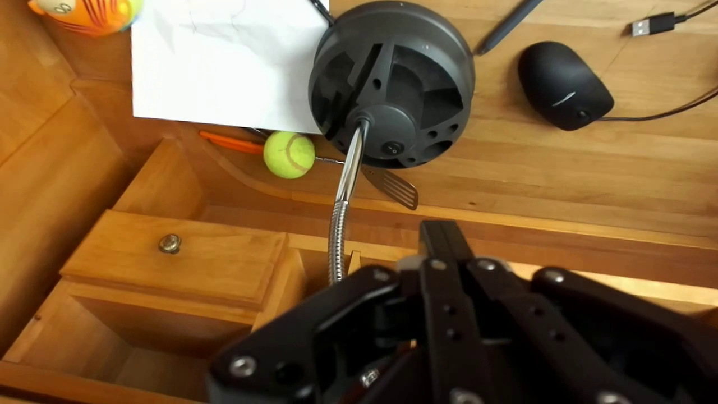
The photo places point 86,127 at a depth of 54.2 centimetres.
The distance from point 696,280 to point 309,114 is 55.6 centimetres.
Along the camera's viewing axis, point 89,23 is 39.5 centimetres out.
